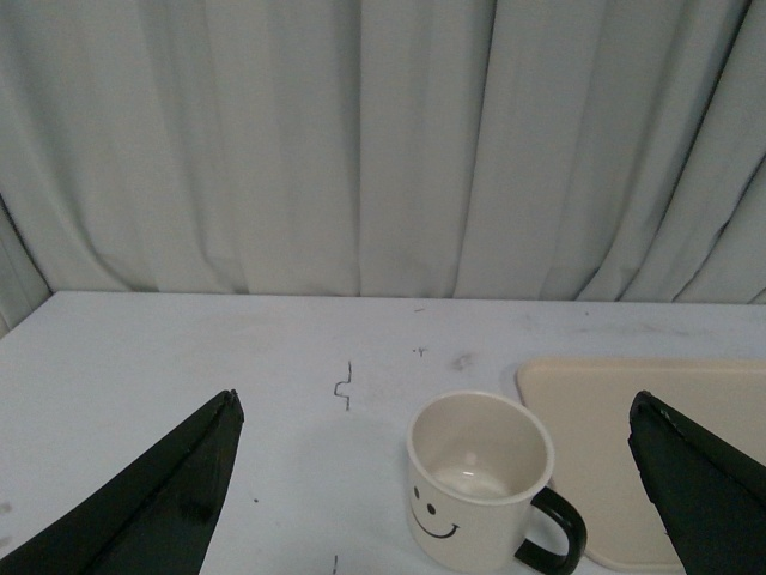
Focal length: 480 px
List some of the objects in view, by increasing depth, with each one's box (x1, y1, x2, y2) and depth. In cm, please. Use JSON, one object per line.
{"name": "white mug", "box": [407, 391, 586, 575], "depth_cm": 38.1}
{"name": "gray curtain", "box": [0, 0, 766, 303], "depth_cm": 49.5}

